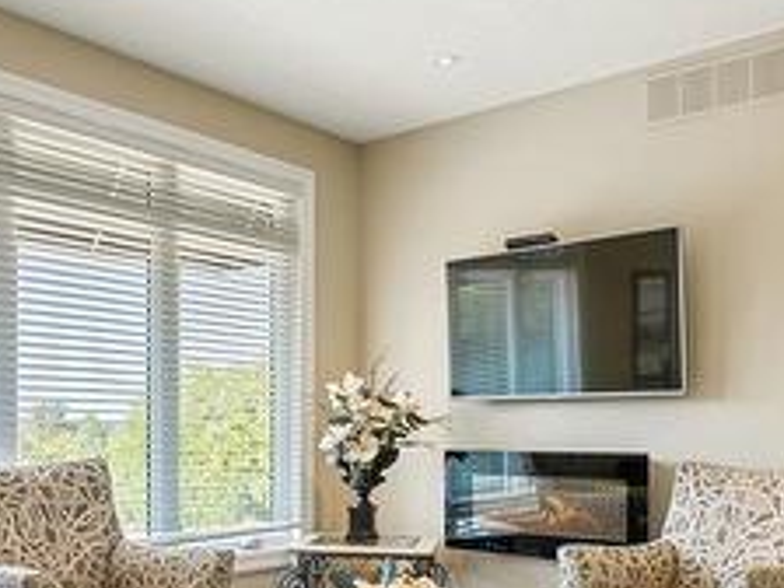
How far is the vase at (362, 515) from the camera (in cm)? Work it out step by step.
Edges: (364, 491), (361, 544)
Real span ≈ 25.3 cm
Span in the image = sqrt((364 - 361)^2 + (544 - 491)^2) = 53 px
Focal length ≈ 870 px
Distance from the camera = focal length * real span / span in the image = 870 * 25.3 / 53 = 415.3 cm
